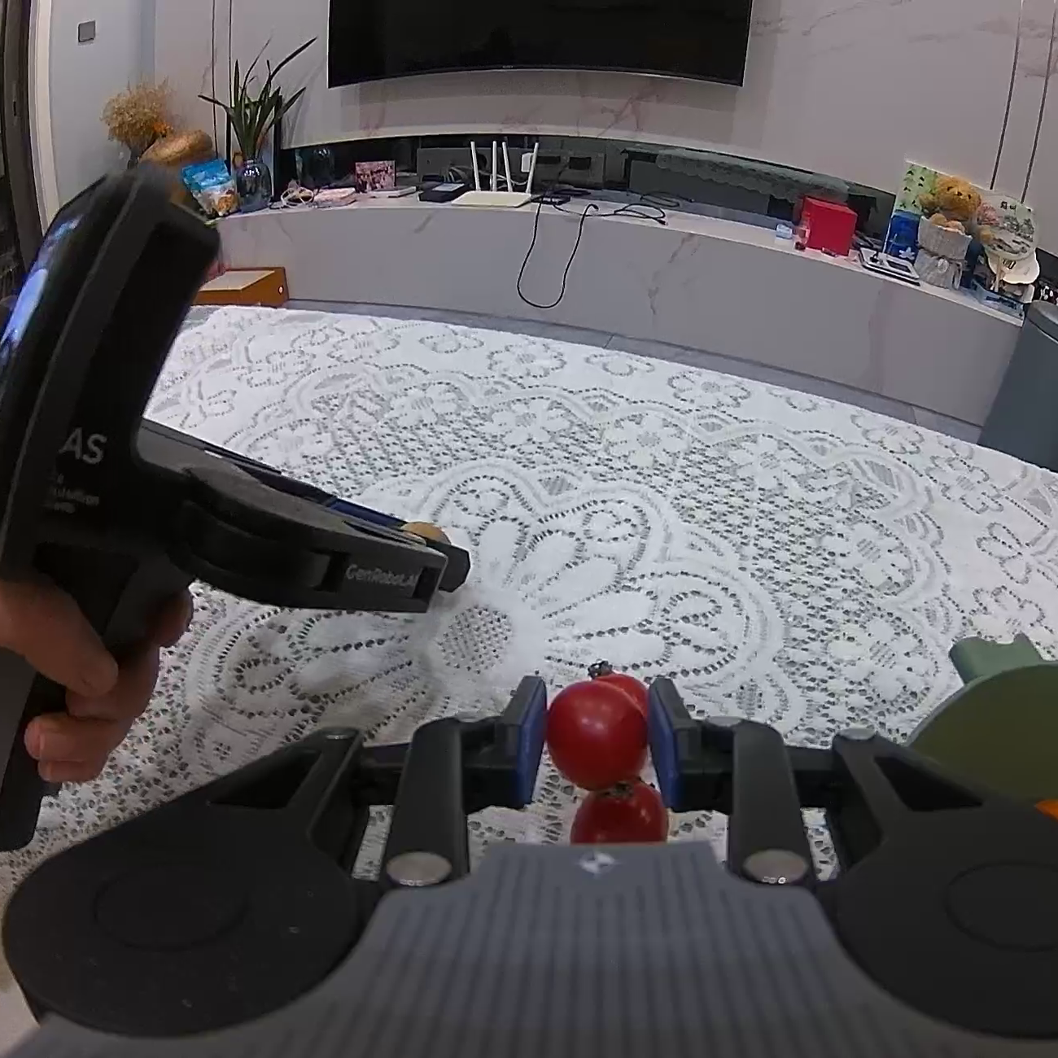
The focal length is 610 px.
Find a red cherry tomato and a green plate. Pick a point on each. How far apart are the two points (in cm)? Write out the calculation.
Red cherry tomato: pixel (596, 732), depth ≈ 13.8 cm
Green plate: pixel (1035, 729), depth ≈ 15.4 cm
Difference in the image plane ≈ 14.2 cm
Depth difference = 15.4 − 13.8 = 1.6 cm
Total distance = √(difference in the image plane² + depth difference²) = √(14.2² + 1.6²) = 14.3 cm
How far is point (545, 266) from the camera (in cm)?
143.2
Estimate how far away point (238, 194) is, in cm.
151.6
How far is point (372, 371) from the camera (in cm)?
42.6
